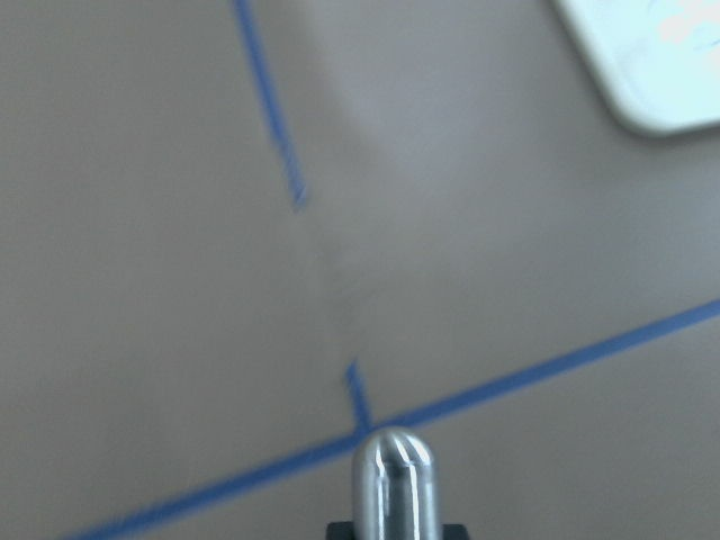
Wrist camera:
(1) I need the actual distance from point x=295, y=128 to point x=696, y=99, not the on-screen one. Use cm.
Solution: Around 26.8cm.
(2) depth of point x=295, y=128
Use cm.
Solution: Around 31.1cm.
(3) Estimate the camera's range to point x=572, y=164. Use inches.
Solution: Around 12.6in.
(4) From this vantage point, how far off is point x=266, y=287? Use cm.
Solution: Around 27.4cm.
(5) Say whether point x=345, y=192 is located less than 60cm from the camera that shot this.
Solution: Yes.
